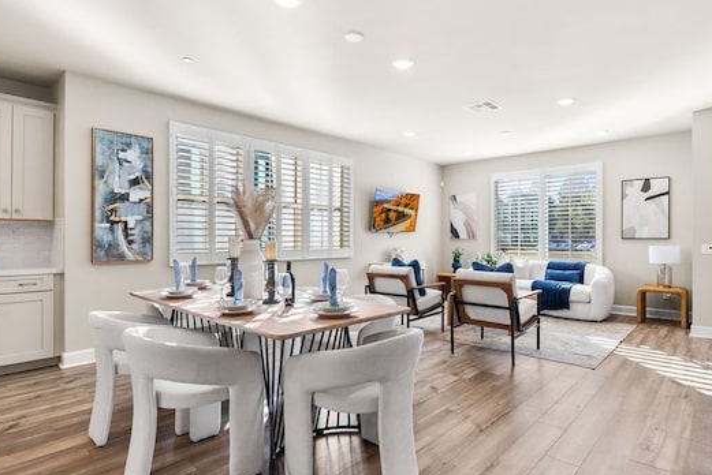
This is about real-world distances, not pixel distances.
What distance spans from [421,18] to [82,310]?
393 centimetres

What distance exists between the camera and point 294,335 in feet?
5.63

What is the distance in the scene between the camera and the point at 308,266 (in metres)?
5.73

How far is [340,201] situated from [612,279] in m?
4.30

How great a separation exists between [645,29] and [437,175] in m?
5.51

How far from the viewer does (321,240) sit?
593cm

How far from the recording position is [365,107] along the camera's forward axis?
4.75 meters

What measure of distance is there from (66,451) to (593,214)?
7.18 m

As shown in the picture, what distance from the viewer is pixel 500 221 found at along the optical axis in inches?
301

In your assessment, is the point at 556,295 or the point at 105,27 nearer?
the point at 105,27

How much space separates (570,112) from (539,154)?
2.43m

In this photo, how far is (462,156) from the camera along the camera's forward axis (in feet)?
24.6

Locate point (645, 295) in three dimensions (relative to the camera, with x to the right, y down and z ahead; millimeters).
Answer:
(4364, 875, 5874)

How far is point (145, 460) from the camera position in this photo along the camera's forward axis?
186 centimetres

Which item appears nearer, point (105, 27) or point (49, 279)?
point (105, 27)

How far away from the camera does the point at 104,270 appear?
4.08 meters

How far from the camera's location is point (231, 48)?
3.32 m

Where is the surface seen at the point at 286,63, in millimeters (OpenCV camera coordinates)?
(-595, -1509, 3587)

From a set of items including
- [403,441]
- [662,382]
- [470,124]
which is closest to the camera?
[403,441]

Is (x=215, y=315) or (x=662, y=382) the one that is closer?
(x=215, y=315)

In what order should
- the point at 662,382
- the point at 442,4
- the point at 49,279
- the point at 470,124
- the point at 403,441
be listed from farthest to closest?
1. the point at 470,124
2. the point at 49,279
3. the point at 662,382
4. the point at 442,4
5. the point at 403,441

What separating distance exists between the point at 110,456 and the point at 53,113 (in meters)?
3.38

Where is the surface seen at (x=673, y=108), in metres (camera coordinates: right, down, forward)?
(3.75, -1.52, 4.65)
